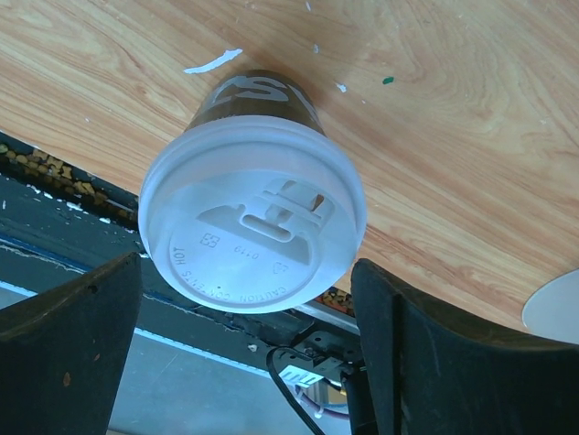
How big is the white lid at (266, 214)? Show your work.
Actual span ~ 8.4 cm
Edge pixels: (139, 214), (366, 214)
Span in the image = 366 - 139 = 227 px
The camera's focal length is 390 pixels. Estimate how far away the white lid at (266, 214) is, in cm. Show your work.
Distance from the camera = focal length * actual span / span in the image = 390 * 8.4 / 227 = 14.4 cm
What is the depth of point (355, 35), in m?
0.20
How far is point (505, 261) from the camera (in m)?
0.31
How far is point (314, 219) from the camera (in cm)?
13.7
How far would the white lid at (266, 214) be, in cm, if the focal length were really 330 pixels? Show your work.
Distance from the camera = focal length * actual span / span in the image = 330 * 8.4 / 227 = 12.2 cm
